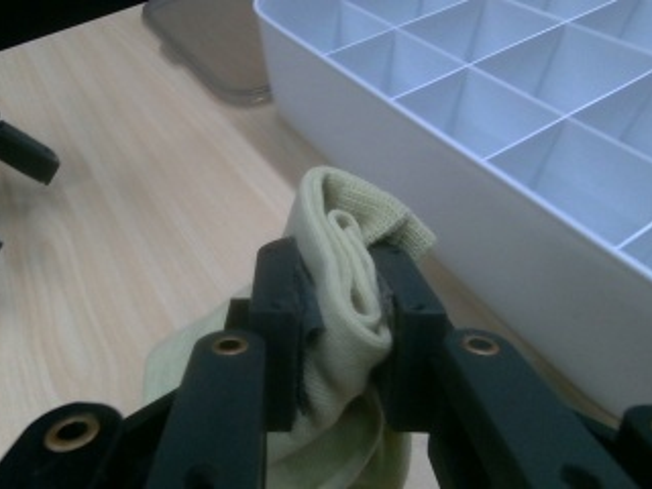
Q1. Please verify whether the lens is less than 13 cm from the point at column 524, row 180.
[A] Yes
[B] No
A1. [B] No

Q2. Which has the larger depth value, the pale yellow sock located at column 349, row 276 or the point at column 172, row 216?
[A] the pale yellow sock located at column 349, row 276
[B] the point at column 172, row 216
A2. [B] the point at column 172, row 216

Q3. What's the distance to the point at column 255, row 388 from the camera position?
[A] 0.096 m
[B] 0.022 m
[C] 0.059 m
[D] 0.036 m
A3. [C] 0.059 m

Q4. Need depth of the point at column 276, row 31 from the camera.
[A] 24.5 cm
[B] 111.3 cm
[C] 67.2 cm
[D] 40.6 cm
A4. [A] 24.5 cm

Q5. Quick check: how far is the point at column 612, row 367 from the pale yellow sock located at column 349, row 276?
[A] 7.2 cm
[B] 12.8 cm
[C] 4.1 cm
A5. [B] 12.8 cm

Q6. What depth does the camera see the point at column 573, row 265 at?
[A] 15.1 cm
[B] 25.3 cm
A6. [A] 15.1 cm

